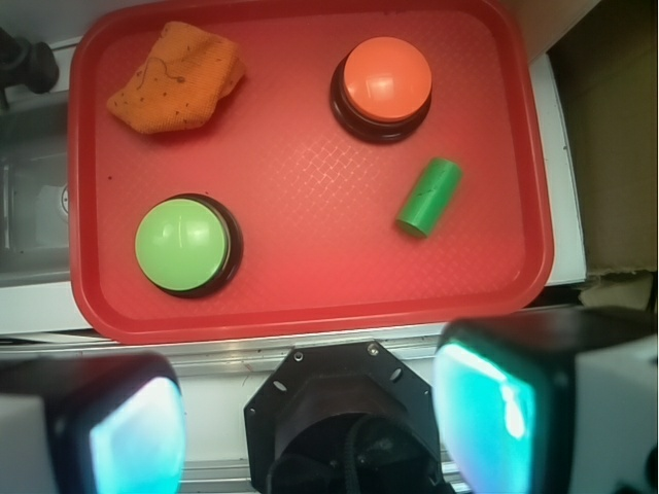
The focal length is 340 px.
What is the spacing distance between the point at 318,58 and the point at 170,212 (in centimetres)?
19.0

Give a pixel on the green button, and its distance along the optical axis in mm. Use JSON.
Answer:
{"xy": [183, 246], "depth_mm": 258}

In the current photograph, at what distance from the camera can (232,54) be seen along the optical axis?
0.856 feet

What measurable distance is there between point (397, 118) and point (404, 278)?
132mm

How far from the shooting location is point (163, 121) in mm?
266

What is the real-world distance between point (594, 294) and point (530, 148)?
0.14m

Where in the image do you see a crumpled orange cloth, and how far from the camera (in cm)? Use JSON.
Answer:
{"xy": [176, 77], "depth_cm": 25.9}

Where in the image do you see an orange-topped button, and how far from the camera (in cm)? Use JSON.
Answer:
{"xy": [386, 84], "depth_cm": 26.7}

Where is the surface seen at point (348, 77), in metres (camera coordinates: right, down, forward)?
(0.028, -0.139, 0.266)

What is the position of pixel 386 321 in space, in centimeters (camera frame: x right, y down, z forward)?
(6.1, 5.7, 27.9)

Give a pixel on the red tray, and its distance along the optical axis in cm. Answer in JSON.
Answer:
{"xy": [310, 298], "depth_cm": 29.2}

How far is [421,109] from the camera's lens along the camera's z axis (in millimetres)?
275

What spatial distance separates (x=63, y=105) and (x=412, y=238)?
354 millimetres

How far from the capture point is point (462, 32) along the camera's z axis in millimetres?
305

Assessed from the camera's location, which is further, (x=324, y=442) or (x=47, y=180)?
(x=47, y=180)

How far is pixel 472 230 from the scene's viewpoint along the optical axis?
0.974 ft

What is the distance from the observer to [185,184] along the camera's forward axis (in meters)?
0.29

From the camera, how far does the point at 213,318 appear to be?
28.8cm

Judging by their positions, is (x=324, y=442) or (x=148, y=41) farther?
(x=148, y=41)

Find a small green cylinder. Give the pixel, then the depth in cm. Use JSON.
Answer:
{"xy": [429, 197], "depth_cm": 27.4}

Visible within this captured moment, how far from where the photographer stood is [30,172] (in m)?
0.31
